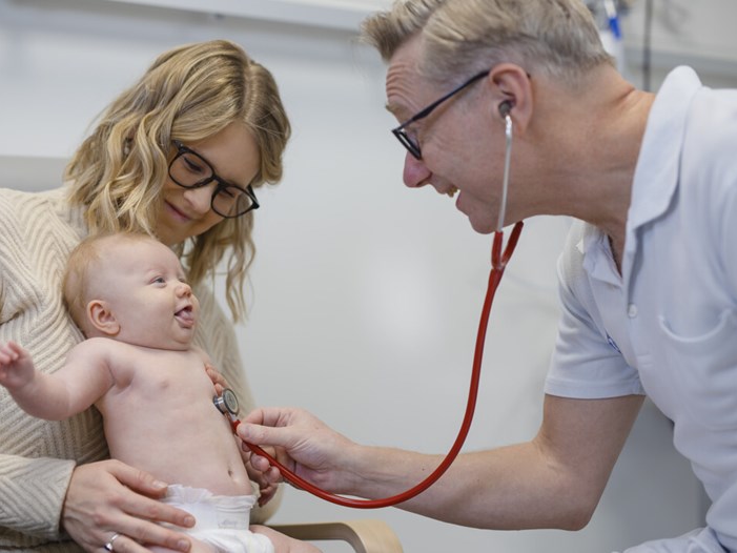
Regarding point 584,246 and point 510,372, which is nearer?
point 584,246

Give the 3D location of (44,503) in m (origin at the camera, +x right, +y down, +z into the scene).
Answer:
(-0.45, 0.31, 1.29)

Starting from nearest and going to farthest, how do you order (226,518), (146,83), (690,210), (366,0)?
(690,210) → (226,518) → (146,83) → (366,0)

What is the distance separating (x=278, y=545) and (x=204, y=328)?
52cm

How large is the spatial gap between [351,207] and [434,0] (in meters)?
1.07

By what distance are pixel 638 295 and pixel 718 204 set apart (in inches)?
7.9

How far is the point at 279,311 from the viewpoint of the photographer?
2.26 metres

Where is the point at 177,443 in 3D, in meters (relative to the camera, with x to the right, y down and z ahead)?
(-0.28, 0.25, 1.38)

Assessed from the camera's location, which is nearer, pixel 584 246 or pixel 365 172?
pixel 584 246

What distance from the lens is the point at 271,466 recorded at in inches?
57.7

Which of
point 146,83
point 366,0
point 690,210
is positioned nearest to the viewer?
point 690,210

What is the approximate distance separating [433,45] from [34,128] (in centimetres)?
108

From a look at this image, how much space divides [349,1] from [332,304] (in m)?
0.74

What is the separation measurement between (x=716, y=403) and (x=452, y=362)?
1306 millimetres

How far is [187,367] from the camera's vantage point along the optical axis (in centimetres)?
146

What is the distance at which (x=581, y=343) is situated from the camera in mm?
1506

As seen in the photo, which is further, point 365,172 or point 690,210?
point 365,172

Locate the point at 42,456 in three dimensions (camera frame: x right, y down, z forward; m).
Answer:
(-0.49, 0.27, 1.40)

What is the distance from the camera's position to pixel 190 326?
1.49 meters

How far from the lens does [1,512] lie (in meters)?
1.29

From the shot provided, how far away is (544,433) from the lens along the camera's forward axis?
1.57m

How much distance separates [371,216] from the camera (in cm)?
238

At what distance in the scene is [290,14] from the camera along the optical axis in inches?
85.2
